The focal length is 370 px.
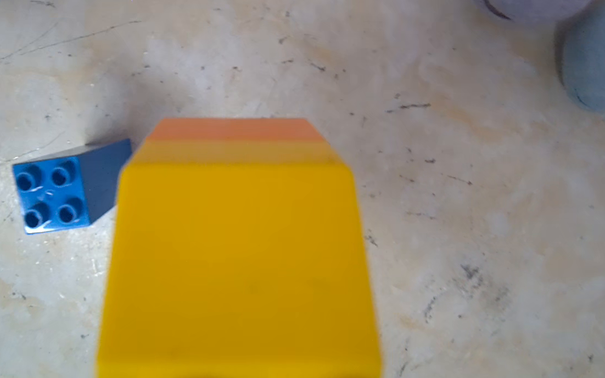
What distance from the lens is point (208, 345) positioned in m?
0.055

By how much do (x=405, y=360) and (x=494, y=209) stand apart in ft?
0.374

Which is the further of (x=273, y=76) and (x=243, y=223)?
(x=273, y=76)

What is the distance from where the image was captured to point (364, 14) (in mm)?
235

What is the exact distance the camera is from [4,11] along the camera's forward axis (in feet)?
0.642

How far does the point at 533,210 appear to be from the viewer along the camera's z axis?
0.278 m

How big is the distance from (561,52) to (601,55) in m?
0.031

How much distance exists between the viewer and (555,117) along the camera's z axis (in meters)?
0.268

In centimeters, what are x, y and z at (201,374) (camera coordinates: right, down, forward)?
(-1.5, 2.5, 5.4)

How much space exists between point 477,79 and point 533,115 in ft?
0.139

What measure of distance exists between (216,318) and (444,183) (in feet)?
0.763

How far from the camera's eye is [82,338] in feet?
0.806

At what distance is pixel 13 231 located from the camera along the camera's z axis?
22.3 cm

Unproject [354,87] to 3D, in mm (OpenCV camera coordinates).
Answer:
(31, -61, 243)

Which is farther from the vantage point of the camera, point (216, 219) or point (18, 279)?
point (18, 279)

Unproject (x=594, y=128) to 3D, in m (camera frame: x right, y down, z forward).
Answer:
(0.179, -0.037, 0.273)

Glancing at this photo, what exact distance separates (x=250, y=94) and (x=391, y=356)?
7.71 inches

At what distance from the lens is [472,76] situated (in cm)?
25.4

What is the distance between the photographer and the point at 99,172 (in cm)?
17.4

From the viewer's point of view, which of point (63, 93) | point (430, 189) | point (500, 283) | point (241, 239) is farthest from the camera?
point (500, 283)

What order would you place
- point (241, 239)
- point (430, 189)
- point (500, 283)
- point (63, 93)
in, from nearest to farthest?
point (241, 239)
point (63, 93)
point (430, 189)
point (500, 283)

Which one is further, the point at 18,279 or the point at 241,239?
the point at 18,279

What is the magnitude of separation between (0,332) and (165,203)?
27.5 cm
